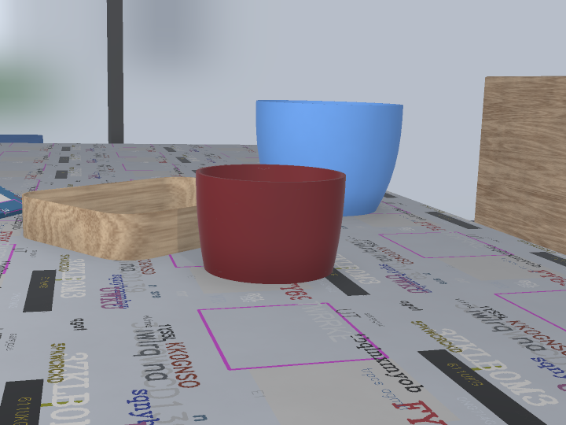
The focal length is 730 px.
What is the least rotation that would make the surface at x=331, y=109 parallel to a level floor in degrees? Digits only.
90

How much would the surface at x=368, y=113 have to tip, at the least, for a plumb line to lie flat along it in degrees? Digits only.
0

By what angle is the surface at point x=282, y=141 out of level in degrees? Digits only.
84

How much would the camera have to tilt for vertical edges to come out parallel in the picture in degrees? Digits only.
10

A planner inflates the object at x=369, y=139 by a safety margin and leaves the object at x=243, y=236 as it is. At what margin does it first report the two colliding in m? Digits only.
0.214

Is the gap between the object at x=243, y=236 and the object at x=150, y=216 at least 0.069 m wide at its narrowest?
no

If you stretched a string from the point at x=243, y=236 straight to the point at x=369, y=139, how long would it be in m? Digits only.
0.402

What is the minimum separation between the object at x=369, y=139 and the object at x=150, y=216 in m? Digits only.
0.070

